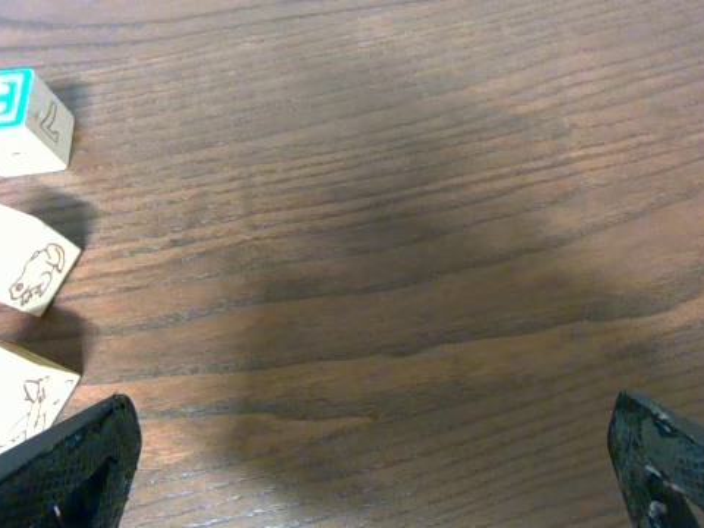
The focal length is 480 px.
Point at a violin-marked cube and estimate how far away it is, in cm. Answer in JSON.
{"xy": [9, 119], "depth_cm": 17.8}
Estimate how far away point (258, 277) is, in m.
0.19
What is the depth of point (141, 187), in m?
0.20
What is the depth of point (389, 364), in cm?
17.5
